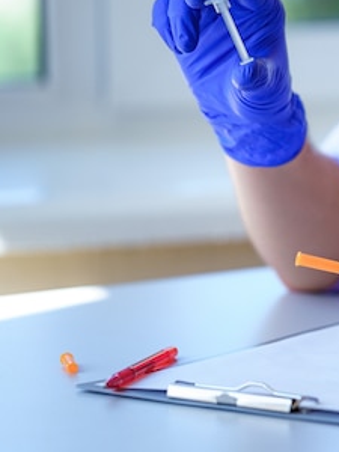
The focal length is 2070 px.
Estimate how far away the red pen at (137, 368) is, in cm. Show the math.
Edges: (104, 387), (178, 351)
Actual size across the line of sight ≈ 5.3 cm
Apparent size = √((178 - 104)² + (387 - 351)²) = 82 px
Depth = focal length · actual size / apparent size = 2070 · 5.3 / 82 = 133.8 cm
